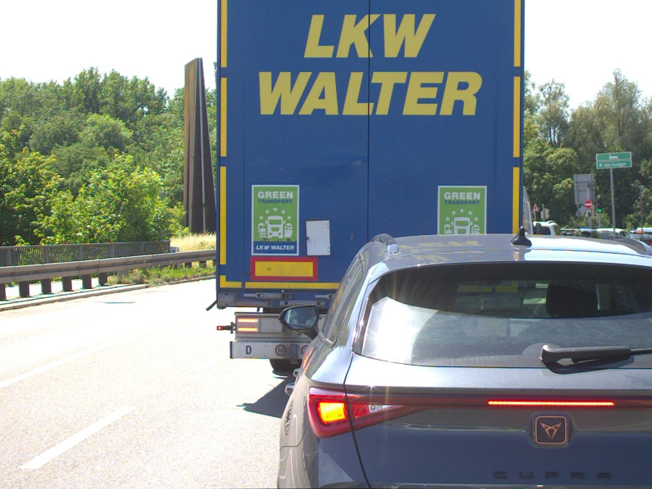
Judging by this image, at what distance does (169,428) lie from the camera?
10.5 metres

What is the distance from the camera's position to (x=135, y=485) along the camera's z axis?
8.15 meters

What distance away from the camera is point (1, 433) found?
10204 mm

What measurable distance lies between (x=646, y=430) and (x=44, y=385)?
32.4 feet

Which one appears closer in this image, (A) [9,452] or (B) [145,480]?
(B) [145,480]

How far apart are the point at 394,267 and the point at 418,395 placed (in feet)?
2.80

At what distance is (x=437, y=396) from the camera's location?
4353 millimetres

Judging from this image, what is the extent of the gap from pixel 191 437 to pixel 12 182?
128 feet

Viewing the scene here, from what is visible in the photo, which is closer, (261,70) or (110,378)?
(261,70)

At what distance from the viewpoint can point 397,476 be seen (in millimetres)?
4170

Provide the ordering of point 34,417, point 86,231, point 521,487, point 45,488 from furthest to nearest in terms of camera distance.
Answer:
point 86,231, point 34,417, point 45,488, point 521,487

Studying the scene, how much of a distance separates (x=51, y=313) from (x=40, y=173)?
76.8 ft

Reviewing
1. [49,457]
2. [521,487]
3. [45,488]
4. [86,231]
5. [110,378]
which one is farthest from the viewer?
[86,231]

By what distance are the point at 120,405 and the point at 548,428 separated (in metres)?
7.87

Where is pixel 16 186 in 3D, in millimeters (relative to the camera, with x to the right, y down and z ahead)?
(-10218, -1903, 46154)

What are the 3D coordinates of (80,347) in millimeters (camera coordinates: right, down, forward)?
(-3059, 1274, 17436)

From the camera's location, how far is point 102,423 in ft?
34.9

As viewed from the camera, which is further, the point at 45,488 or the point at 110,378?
the point at 110,378

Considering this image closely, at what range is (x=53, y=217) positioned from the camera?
44.1 meters

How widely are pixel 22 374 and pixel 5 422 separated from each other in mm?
3616

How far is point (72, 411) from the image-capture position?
11.4 metres

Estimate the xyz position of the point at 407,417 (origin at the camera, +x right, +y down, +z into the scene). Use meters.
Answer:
(0.25, 0.52, 4.23)

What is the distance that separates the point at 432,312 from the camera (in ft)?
15.0
